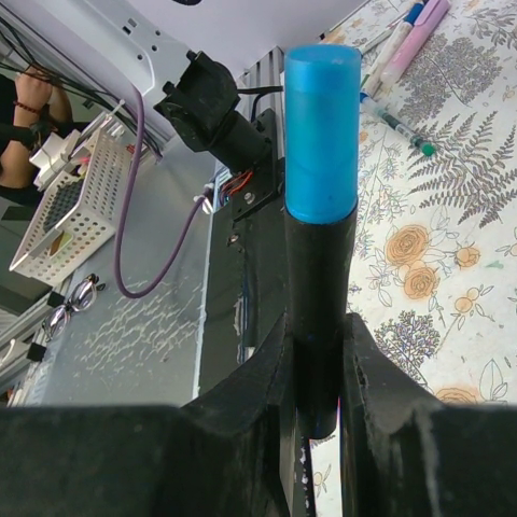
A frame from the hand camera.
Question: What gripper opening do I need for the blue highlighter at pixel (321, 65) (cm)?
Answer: Approximately 1.5 centimeters

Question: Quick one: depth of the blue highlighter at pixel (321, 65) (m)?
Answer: Approximately 0.083 meters

